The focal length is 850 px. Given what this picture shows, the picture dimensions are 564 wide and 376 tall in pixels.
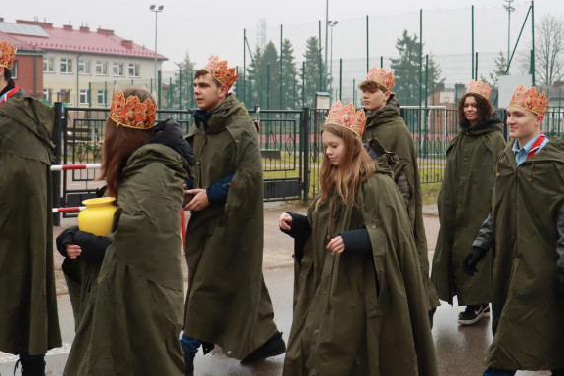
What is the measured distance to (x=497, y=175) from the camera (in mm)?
5563

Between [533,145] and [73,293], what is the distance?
297cm

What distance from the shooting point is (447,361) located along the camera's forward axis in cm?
655

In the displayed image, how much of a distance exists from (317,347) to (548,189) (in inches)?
72.9

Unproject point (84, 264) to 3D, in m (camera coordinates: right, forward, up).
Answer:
(-0.90, 3.94, -0.35)

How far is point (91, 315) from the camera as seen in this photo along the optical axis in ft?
12.3

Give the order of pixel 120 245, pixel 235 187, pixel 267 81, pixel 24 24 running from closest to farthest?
pixel 120 245, pixel 235 187, pixel 267 81, pixel 24 24

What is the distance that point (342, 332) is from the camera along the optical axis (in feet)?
14.4

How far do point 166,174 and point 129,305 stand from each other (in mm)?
583

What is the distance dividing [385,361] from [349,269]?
51 centimetres

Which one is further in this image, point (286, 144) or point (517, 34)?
point (517, 34)

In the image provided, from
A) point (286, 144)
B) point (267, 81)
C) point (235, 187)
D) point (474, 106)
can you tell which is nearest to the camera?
point (235, 187)

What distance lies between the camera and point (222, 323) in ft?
20.2

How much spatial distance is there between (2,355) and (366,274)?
333 cm

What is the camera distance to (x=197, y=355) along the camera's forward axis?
6639mm

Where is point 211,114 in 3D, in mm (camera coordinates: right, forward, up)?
(-505, 6200, 536)

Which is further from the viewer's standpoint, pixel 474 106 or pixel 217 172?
pixel 474 106

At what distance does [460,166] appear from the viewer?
773cm

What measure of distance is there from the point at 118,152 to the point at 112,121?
0.49 ft

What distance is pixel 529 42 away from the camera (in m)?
23.2

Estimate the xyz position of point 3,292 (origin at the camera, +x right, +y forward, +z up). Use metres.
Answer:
(-1.65, 5.17, -0.62)

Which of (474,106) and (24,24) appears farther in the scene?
(24,24)

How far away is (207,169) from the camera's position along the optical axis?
20.2ft
